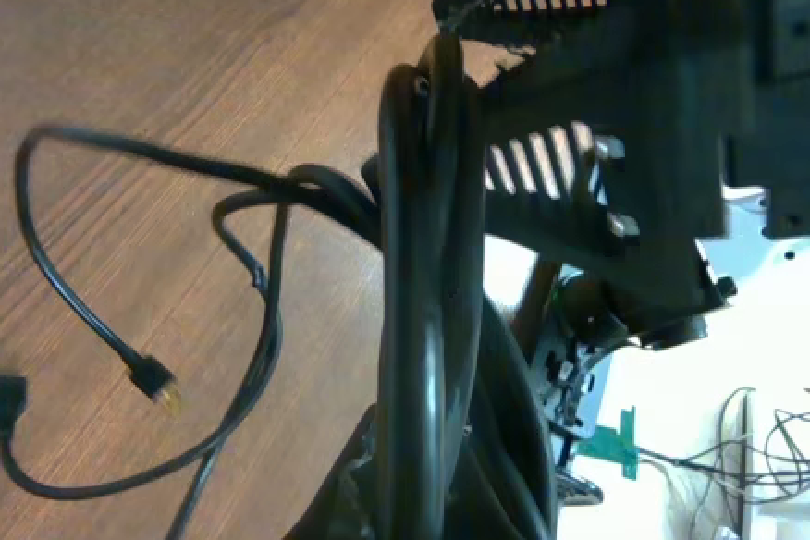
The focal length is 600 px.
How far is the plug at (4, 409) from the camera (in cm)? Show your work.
True size ≈ 3.7 cm
Endpoints: (4, 376), (4, 441)
Size in the image = 441 - 376 = 65 px
Depth = focal length * true size / size in the image = 600 * 3.7 / 65 = 34.2 cm
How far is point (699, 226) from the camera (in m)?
0.118
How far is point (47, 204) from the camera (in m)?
0.405
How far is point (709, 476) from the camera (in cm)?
162.0
